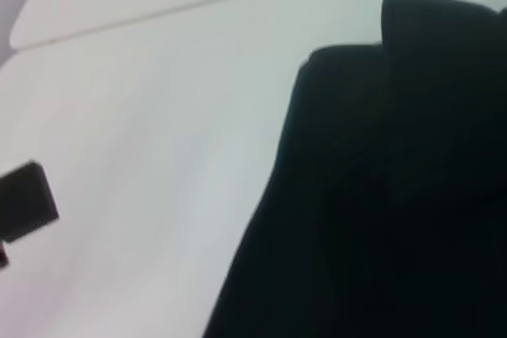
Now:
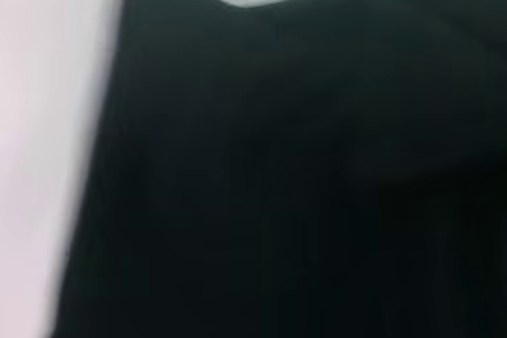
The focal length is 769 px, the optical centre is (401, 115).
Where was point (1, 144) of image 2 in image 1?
[218, 226]
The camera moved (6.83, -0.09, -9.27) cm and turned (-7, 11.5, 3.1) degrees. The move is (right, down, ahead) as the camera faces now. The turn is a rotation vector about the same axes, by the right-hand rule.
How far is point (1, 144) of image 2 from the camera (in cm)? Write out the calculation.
In image 1: (218, 226)
Lens distortion: too large to triangulate
Depth ≈ 43.5 cm
